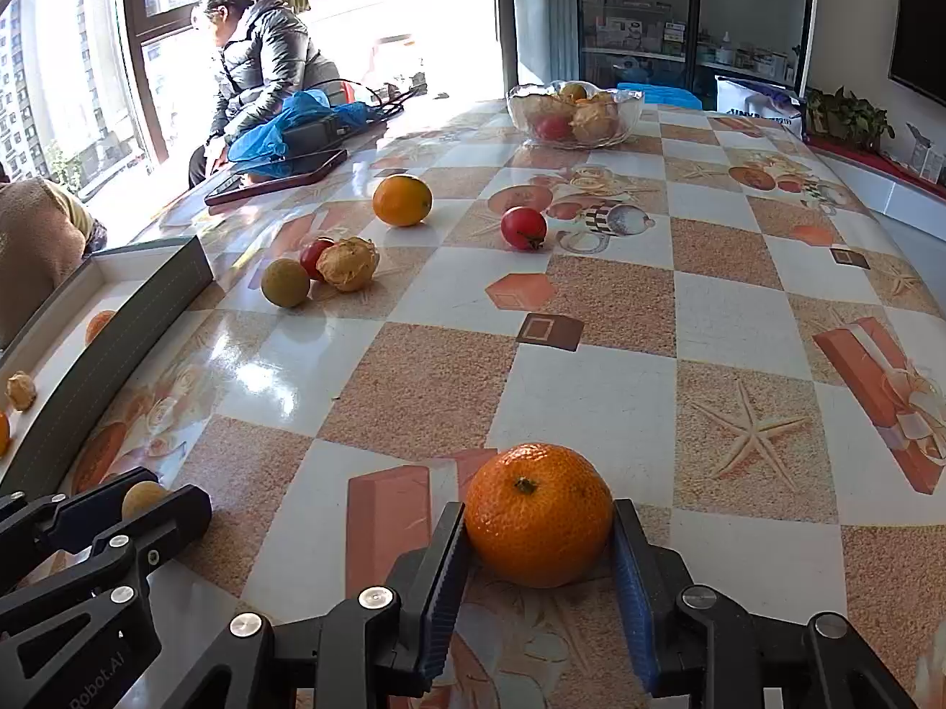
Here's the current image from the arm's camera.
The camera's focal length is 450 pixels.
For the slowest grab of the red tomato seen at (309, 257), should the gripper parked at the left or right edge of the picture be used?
right
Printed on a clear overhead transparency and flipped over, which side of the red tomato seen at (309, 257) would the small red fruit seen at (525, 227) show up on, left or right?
left
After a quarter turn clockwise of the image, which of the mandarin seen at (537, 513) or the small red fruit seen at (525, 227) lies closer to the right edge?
the small red fruit
